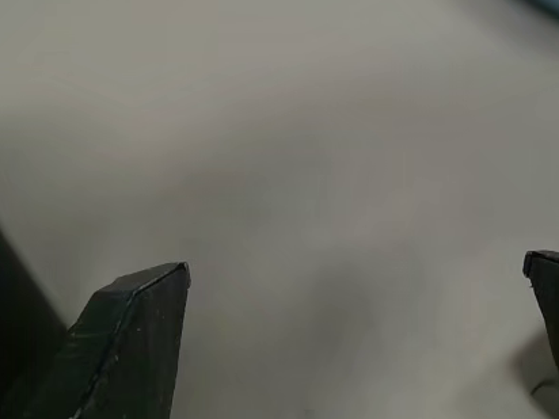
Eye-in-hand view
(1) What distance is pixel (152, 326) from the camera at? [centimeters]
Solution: About 8 cm.
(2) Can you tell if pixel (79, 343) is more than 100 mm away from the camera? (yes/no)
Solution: No.
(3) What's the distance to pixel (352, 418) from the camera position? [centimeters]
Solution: About 17 cm.
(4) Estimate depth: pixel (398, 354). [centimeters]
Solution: About 18 cm.
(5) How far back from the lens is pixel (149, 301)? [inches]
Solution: About 3 in.
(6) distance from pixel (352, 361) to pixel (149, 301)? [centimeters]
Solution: About 12 cm.
